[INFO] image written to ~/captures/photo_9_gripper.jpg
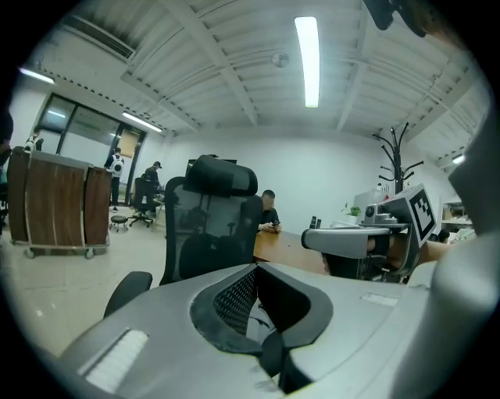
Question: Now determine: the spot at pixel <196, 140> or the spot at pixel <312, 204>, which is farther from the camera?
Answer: The spot at pixel <196, 140> lies farther out.

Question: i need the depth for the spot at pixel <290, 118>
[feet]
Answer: Roughly 6.6ft from the viewpoint.

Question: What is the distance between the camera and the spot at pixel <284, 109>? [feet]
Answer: 6.0ft or so.

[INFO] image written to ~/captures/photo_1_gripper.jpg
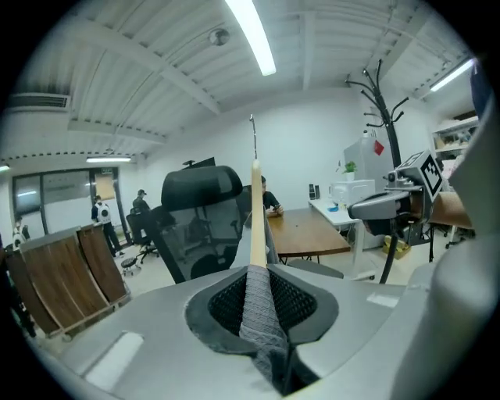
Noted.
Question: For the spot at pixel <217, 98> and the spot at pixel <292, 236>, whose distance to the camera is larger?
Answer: The spot at pixel <217, 98>, I'd say.

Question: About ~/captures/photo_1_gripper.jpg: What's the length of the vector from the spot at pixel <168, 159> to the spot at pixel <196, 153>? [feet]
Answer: Around 3.2ft.

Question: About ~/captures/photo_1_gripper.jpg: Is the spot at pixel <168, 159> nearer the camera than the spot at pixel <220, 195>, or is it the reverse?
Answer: I'd say the spot at pixel <220, 195>.

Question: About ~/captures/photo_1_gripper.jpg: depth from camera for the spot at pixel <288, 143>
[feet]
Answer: Close to 5.7ft.

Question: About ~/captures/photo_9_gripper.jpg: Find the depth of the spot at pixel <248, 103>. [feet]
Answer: I'd estimate 5.7ft.

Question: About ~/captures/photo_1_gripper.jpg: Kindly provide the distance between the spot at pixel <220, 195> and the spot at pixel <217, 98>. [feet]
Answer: It's about 7.5ft.

